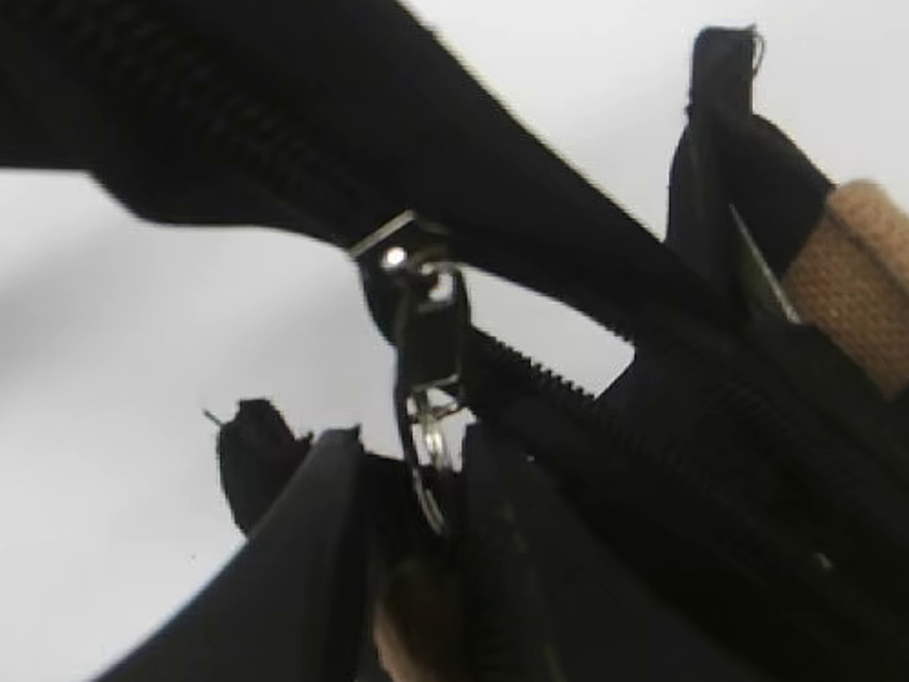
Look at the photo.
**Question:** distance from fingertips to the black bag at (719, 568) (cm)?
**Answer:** 4.0 centimetres

